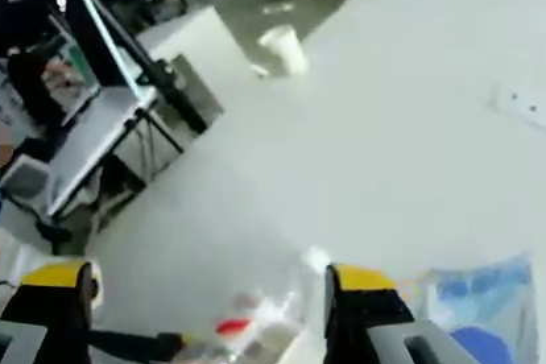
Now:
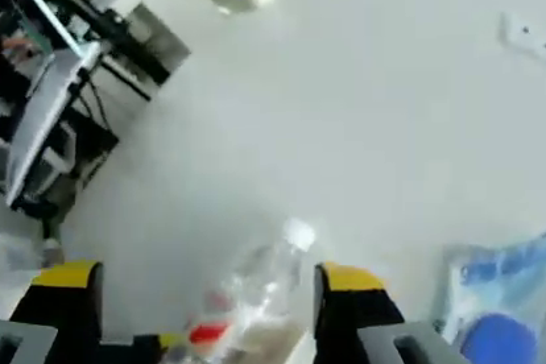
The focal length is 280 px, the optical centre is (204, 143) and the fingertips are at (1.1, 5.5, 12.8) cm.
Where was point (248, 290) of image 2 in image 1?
[271, 295]
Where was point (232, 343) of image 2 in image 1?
[255, 336]
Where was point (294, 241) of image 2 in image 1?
[310, 262]
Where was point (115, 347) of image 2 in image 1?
[140, 338]
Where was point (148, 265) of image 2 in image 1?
[174, 284]
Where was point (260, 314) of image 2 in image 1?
[280, 316]
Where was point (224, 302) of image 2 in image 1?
[251, 301]
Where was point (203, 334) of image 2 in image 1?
[230, 326]
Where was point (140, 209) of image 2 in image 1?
[170, 238]
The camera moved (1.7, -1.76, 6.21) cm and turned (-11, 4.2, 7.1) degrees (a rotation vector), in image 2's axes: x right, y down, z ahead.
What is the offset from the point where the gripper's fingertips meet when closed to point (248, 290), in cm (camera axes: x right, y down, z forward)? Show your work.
Match in image 1: (271, 295)
Lens distortion: too large to triangulate
Estimated depth ≈ 16.4 cm
Right of the camera ≈ 2.9 cm
Down from the camera ≈ 9.6 cm
Offset = (right, down, depth) − fingertips = (2.9, 9.6, 16.4) − (1.1, 5.5, 12.8) = (1.8, 4.1, 3.6) cm
Is that point where the fingertips would close? no
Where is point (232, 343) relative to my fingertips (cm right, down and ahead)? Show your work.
Match in image 1: (255, 336)
Lens distortion: noticeable, but triangulation still works here
Without the rotation = (255, 336) rotated by (11, -4.2, -7.1) degrees = (248, 258)
Disparity in y = 258 − 343 = -85 px
Pixels from centre = 258 − 143 = 115 px
Depth = (focal length × move down − pixels from centre × move ahead) / disparity = (280 × (-1.76) − 115 × 6.21) / (-85) = (-492.8 − 714.15) / (-85) = -1206.95 / (-85) = 14.2 cm
Right of the camera ≈ 1.8 cm
Down from the camera ≈ 12.5 cm
Offset = (right, down, depth) − fingertips = (1.8, 12.5, 14.2) − (1.1, 5.5, 12.8) = (0.7, 7.0, 1.4) cm
Is that point where the fingertips would close? no
